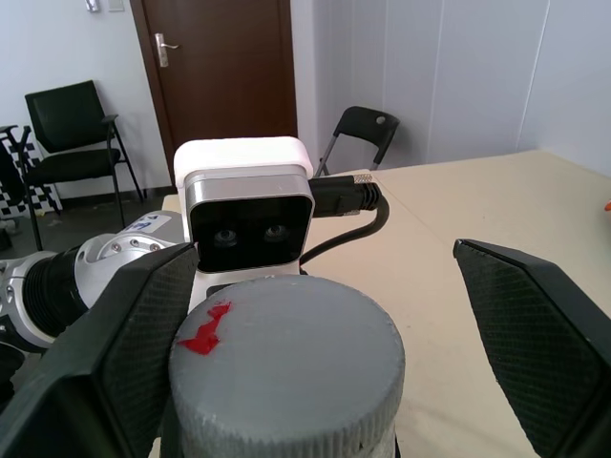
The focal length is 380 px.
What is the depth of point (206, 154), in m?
0.128
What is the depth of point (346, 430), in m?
0.060
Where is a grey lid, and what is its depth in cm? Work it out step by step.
Pixel: (300, 379)
Edge pixels: (170, 366), (404, 366)
Size in pixels = 404 - 170 = 234 px
True size: about 4.6 cm
Depth = focal length * true size / size in pixels = 380 * 4.6 / 234 = 7.5 cm
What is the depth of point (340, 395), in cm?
6.6
